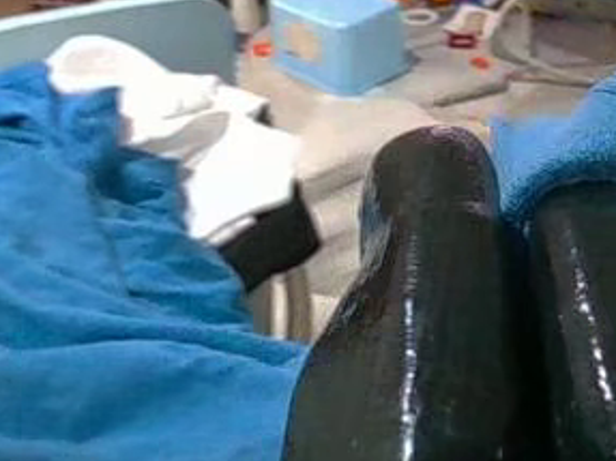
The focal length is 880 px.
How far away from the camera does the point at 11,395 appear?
37.4 centimetres

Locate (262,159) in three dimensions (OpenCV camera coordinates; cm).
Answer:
(-2.7, -4.5, 55.8)

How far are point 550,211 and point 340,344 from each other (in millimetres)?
22

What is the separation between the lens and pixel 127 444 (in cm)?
34.6

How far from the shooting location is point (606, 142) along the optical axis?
0.079 m

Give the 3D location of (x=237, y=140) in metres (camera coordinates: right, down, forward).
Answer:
(-0.045, -0.059, 0.577)

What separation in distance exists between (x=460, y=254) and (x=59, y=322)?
340mm

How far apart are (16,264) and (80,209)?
0.055m

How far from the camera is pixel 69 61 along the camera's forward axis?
629 mm

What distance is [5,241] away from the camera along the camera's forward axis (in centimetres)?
43.8

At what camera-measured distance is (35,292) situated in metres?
0.413

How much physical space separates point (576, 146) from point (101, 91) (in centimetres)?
51.6

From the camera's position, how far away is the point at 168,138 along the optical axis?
0.567 meters

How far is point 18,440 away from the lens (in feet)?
1.217

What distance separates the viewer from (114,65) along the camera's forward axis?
0.630m

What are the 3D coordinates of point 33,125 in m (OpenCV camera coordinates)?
(-0.160, -0.064, 0.540)

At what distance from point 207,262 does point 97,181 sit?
98 mm
